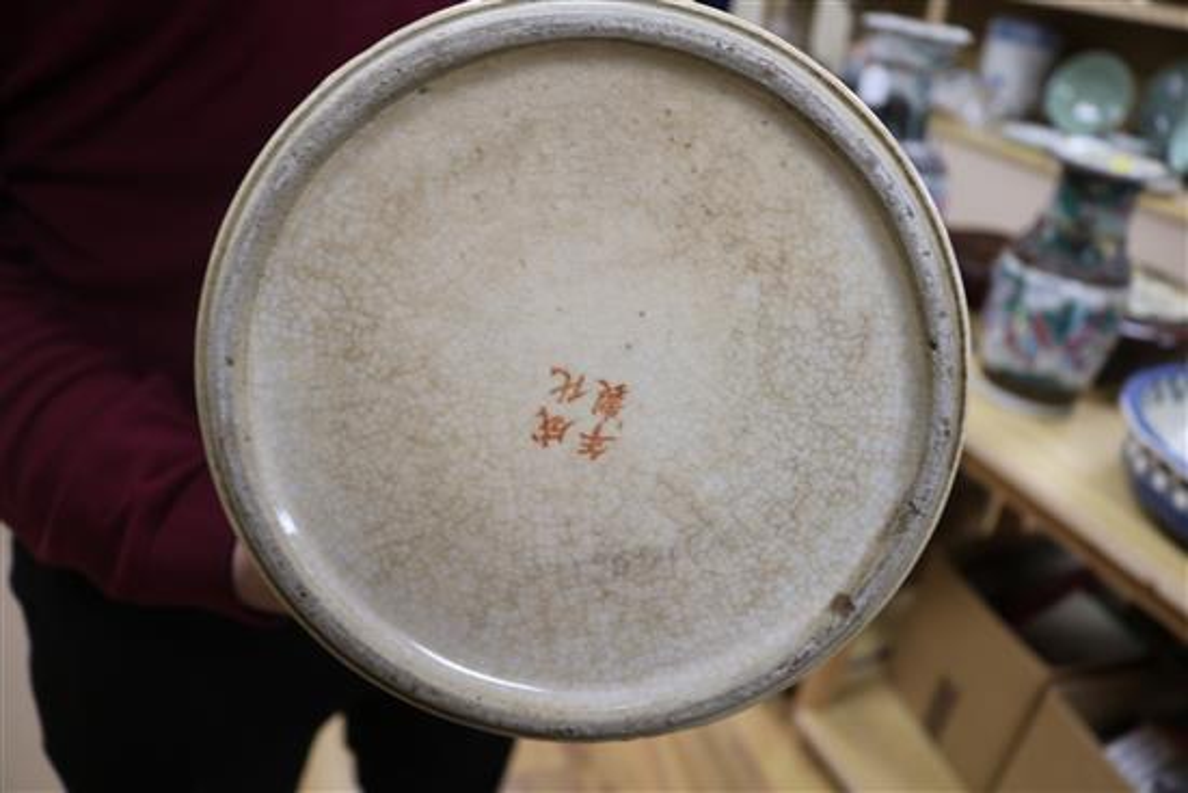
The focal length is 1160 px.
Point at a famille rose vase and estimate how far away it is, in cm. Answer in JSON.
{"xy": [1065, 279], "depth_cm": 142.7}
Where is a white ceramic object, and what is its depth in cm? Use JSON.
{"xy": [1016, 63], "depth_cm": 263.2}
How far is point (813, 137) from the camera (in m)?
0.802
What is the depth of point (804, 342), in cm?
83.0
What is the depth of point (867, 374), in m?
0.833
